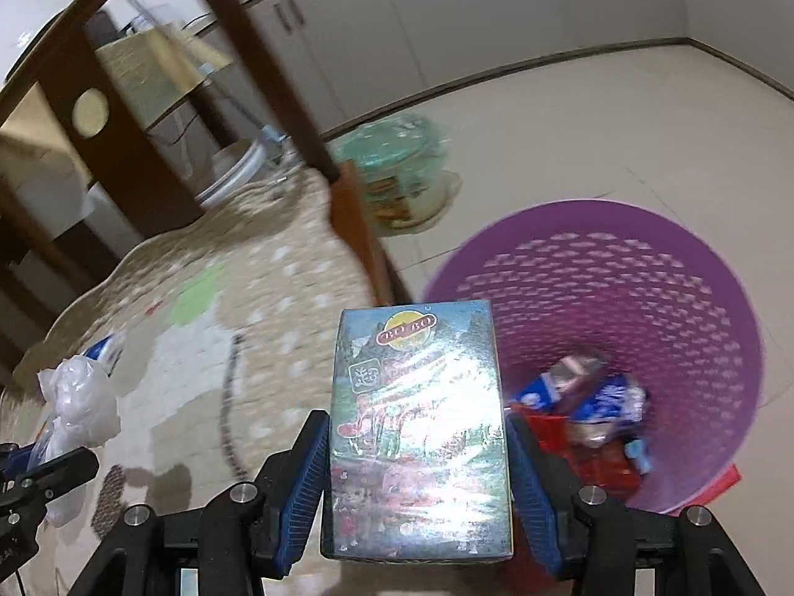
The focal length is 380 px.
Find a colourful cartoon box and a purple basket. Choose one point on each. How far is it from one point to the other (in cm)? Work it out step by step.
Colourful cartoon box: at (419, 487), depth ≈ 9.7 cm
Purple basket: at (567, 274), depth ≈ 29.1 cm
Difference in the image plane ≈ 14.8 cm
Depth difference = 29.1 − 9.7 = 19.4 cm
Total distance = √(difference in the image plane² + depth difference²) = √(14.8² + 19.4²) = 24.4 cm
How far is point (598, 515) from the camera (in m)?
0.07
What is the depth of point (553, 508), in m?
0.07
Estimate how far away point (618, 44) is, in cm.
126.9
